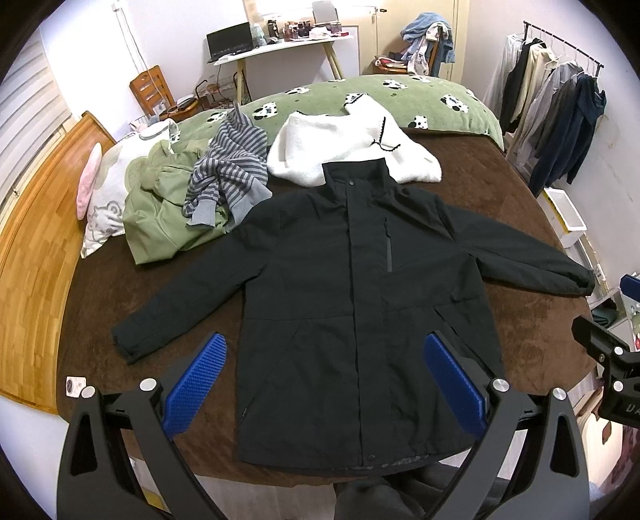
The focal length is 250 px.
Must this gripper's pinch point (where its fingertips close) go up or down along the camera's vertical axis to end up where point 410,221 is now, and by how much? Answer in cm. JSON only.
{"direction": "up", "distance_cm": 15.1}

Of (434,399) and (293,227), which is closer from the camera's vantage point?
(434,399)

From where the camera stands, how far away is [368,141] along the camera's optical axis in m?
0.707

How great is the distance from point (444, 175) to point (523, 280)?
42.7 cm

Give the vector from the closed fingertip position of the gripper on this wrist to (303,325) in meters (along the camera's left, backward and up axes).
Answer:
(0.039, -0.379, -0.092)

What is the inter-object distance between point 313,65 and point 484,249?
202.8cm

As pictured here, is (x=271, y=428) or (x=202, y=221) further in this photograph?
(x=202, y=221)

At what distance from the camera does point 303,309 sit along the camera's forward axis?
0.527m

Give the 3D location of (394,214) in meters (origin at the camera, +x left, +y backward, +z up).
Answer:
(-0.196, -0.627, 0.137)

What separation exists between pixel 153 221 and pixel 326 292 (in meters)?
0.536

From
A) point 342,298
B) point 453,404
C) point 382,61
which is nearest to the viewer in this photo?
point 453,404

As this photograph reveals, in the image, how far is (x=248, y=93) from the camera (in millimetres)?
1658

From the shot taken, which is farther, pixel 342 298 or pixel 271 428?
pixel 342 298

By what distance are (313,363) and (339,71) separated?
1933mm

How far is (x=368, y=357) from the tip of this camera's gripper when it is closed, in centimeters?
37.1

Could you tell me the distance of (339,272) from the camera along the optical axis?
561 millimetres

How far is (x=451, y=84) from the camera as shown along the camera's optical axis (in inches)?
32.26

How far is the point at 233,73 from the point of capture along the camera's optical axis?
4.620 feet

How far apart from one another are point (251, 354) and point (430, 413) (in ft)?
1.264

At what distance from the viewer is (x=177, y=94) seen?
155.5 centimetres

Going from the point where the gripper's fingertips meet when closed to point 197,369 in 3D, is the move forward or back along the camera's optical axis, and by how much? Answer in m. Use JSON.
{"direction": "back", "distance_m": 0.045}

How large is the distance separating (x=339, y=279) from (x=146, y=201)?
0.643 m

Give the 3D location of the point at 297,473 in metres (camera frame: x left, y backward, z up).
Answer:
(0.047, -0.350, -0.406)

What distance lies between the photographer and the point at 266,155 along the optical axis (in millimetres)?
766

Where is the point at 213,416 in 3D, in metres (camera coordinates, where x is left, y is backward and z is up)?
(0.237, -0.426, -0.331)

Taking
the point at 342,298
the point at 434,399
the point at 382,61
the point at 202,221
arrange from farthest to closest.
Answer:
the point at 382,61, the point at 202,221, the point at 342,298, the point at 434,399

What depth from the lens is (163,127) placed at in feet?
2.195
